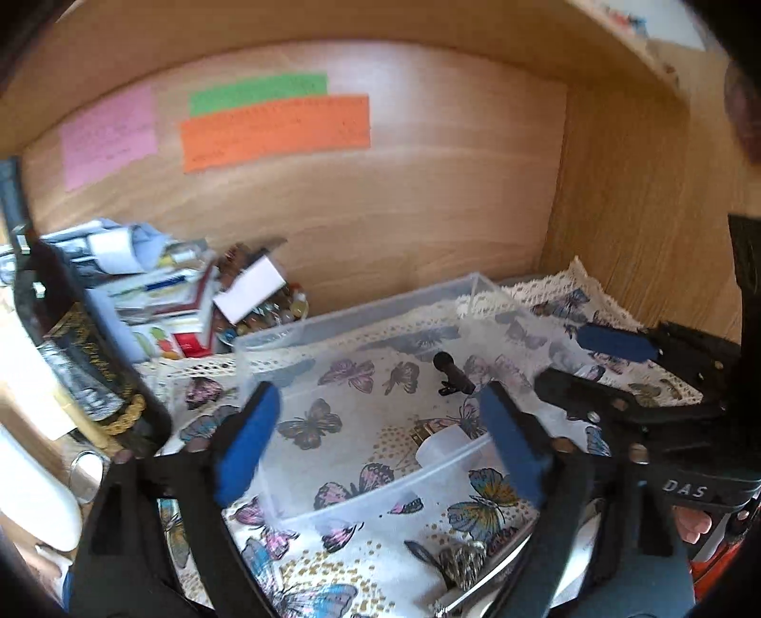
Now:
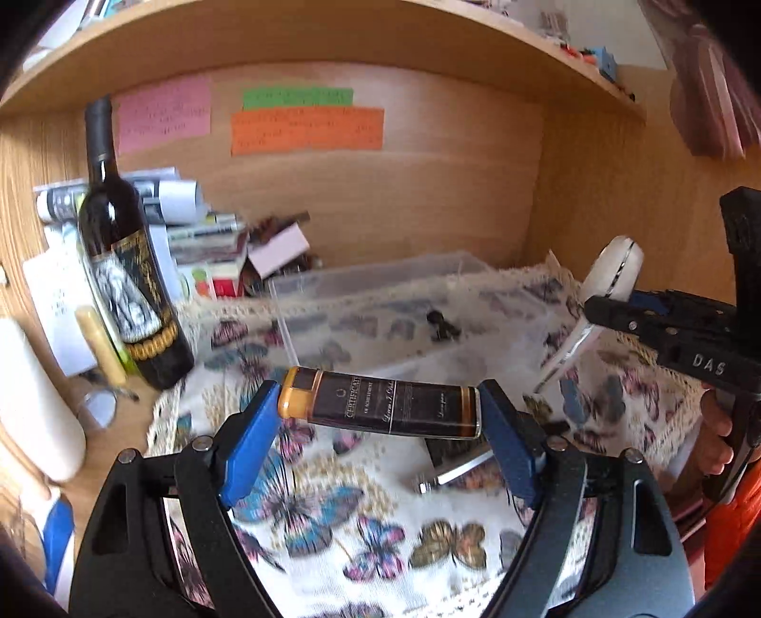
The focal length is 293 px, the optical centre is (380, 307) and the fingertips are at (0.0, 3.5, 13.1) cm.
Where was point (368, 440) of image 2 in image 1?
[361, 536]
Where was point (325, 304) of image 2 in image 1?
[310, 349]
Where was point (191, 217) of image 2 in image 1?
[136, 269]
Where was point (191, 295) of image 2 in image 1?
[155, 354]
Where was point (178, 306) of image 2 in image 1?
[142, 369]
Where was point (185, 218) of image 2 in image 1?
[130, 270]
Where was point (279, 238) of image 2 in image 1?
[248, 276]
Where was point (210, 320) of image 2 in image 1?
[181, 378]
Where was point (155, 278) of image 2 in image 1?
[106, 353]
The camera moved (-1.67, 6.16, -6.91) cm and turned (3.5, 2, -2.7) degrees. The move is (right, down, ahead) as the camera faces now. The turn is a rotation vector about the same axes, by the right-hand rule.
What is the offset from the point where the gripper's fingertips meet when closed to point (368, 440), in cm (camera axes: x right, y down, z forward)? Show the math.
Match in image 1: (361, 536)
Lens distortion: too large to triangulate
Depth by eye ≈ 22.0 cm
Right of the camera ≈ -1.0 cm
Down from the camera ≈ 10.8 cm
From the fingertips = (right, down, depth) − fingertips = (-1.0, 10.8, 22.0) − (0.0, 3.5, 13.1) = (-1.0, 7.3, 8.9) cm
Would the fingertips close on that exact spot? no
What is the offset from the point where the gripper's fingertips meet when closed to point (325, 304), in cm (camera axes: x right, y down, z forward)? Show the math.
Match in image 1: (310, 349)
Lens distortion: small
Corrected for the turn = (310, 349) rotated by (-3.5, -2, 2.7) degrees = (296, 364)
Parallax in y = 364 − 304 = 60 px
Pixels from centre = 364 − 307 = 57 px
Depth = (focal length × move down − pixels from centre × move ahead) / parallax = (293 × 6.16 − 57 × (-6.91)) / 60 = (1804.88 − (-393.87)) / 60 = 2198.75 / 60 = 36.6 cm
Right of the camera ≈ -7.0 cm
Down from the camera ≈ -0.5 cm
From the fingertips = (right, down, depth) − fingertips = (-7.0, -0.5, 36.6) − (0.0, 3.5, 13.1) = (-7.0, -4.0, 23.5) cm
Would the fingertips close on that exact spot? no
